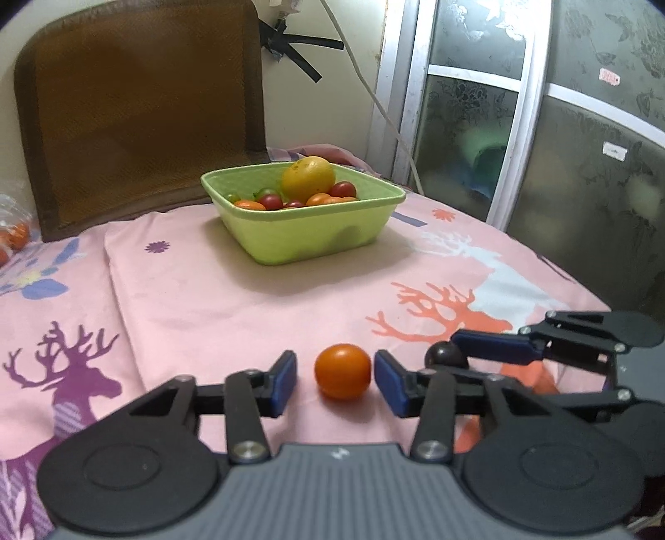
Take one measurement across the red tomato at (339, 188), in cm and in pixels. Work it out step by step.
Real span ≈ 2.8 cm
Edge pixels: (329, 189), (355, 188)
Span in pixels = √((355 - 329)² + (189 - 188)²) = 26 px
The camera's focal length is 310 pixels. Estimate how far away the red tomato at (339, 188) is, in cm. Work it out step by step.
Distance from the camera = focal length · real span / span in pixels = 310 · 2.8 / 26 = 33.4 cm
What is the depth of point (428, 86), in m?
0.521
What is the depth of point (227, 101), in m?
0.382
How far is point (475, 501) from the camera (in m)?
0.044
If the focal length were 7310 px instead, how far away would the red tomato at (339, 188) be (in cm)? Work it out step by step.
Distance from the camera = focal length · real span / span in pixels = 7310 · 2.8 / 26 = 787.2 cm
